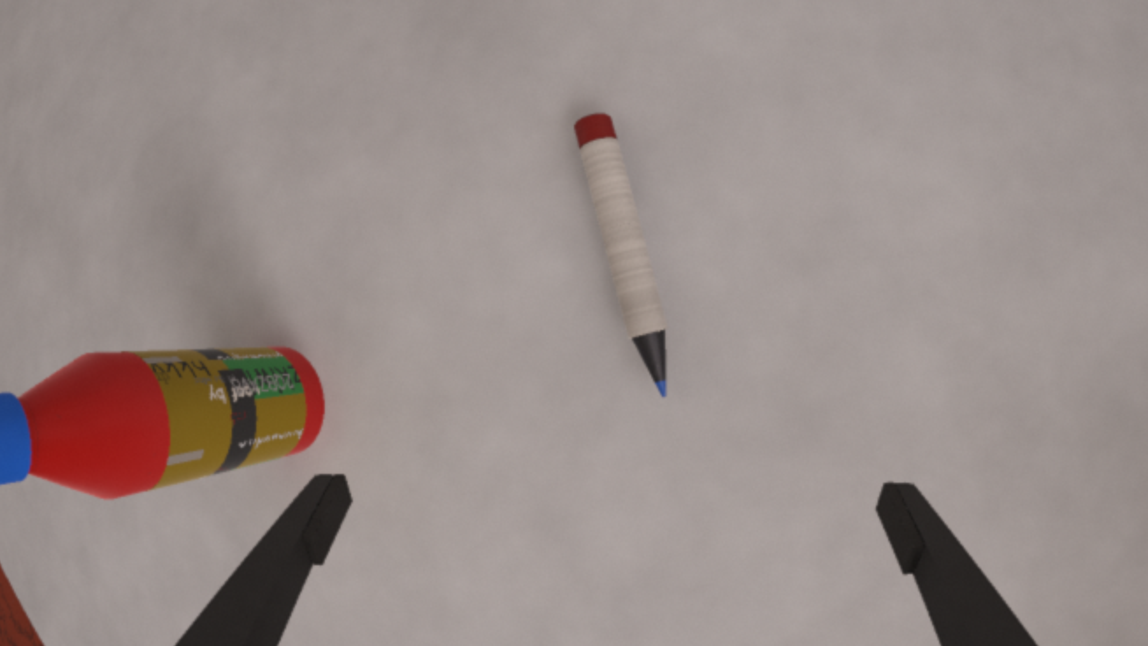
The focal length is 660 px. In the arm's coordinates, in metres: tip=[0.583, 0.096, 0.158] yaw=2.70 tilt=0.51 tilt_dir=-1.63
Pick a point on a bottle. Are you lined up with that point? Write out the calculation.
Bottle: at (148, 418)
Where the gripper would land: (693, 401)
Error right in the picture ≈ -0.177 m
Error up in the picture ≈ -0.007 m
Picture right, in the arm's axes = (cos(yaw), sin(yaw)) = (cos(2.70), sin(2.70)) = (-0.904, 0.427)
Picture up, in the arm's axes = (-sin(yaw), cos(yaw)) = (-0.427, -0.904)
Move = error right · picture right + error up · picture up = -0.177 · (-0.904, 0.427) + (-0.007) · (-0.427, -0.904) = (0.163, -0.069) m
Goal = tip + move = (0.583, 0.096) + (0.163, -0.069) = (0.746, 0.027) m
Length of the move = √(0.163² + (-0.069)²) = 0.177 m
Lined up (within 0.02 m)? 0.177 ≥ 0.02, so no
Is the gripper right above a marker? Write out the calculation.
Marker: at (624, 243)
Where the gripper would land: (693, 401)
Error right in the picture ≈ -0.027 m
Error up in the picture ≈ 0.061 m
Picture right, in the arm's axes = (cos(yaw), sin(yaw)) = (cos(2.70), sin(2.70)) = (-0.904, 0.427)
Picture up, in the arm's axes = (-sin(yaw), cos(yaw)) = (-0.427, -0.904)
Move = error right · picture right + error up · picture up = -0.027 · (-0.904, 0.427) + 0.061 · (-0.427, -0.904) = (-0.002, -0.067) m
Goal = tip + move = (0.583, 0.096) + (-0.002, -0.067) = (0.581, 0.029) m
Length of the move = √((-0.002)² + (-0.067)²) = 0.067 m
Lined up (within 0.02 m)? 0.067 ≥ 0.02, so no
